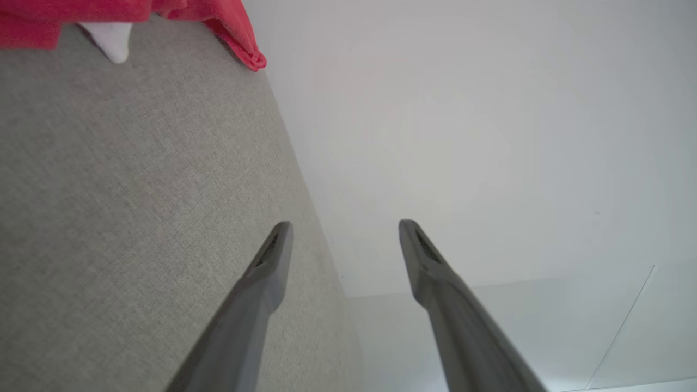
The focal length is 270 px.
[request] Compute the depth of the surface at (145, 193) in camera coordinates. Answer in a sentence.
[reply] The camera is separated from the surface at (145, 193) by 156 mm.
[request] Is the surface at (123, 172) located more distant from the camera compared to the surface at (485, 339)? Return a boolean.
[reply] true
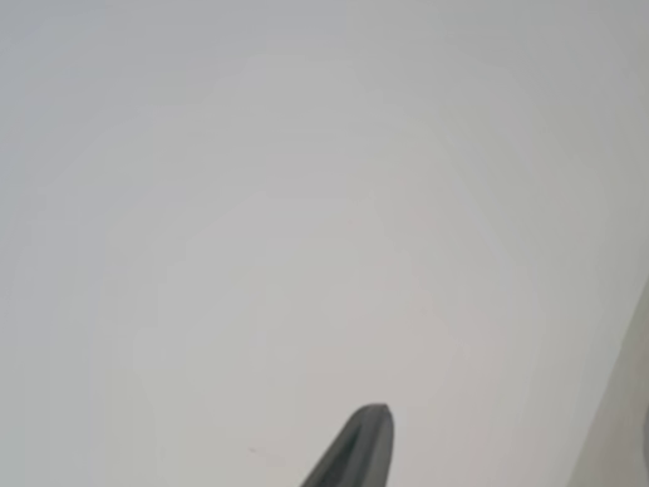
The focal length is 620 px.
[request] Compute the depth of the surface at (568, 227) in camera coordinates. Answer in a sentence.
[reply] The camera is separated from the surface at (568, 227) by 548 mm.
[request] Is the surface at (316, 1) located more distant from the camera compared to the surface at (98, 131)? Return a boolean.
[reply] false
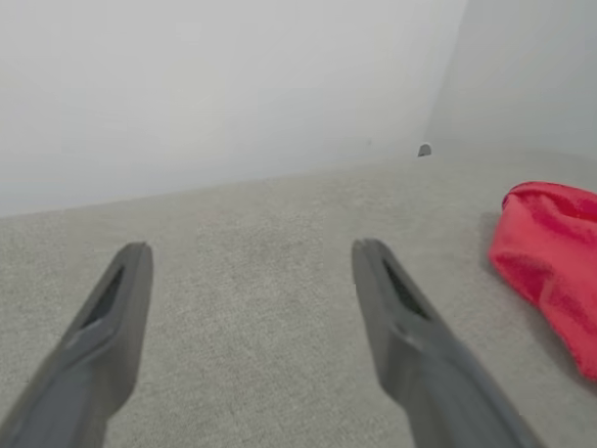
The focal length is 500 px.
[request] Compute the depth of the surface at (449, 102) in camera coordinates. Answer in a sentence.
[reply] The camera is separated from the surface at (449, 102) by 847 mm.
[request] Is the surface at (285, 56) located more distant from the camera compared to the surface at (61, 90)? Return a boolean.
[reply] true
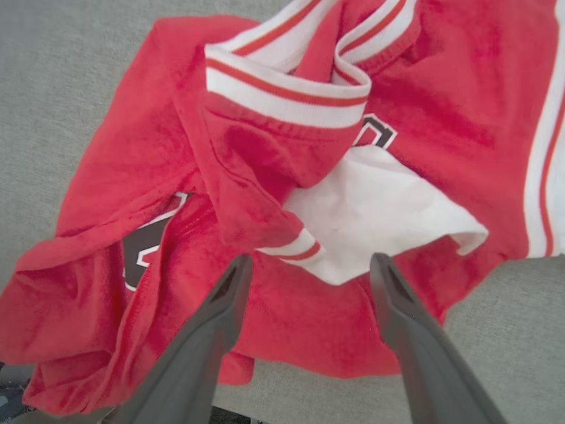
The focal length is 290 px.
[request] Compute the depth of the surface at (386, 379) in camera coordinates. Answer in a sentence.
[reply] The camera is separated from the surface at (386, 379) by 175 mm.
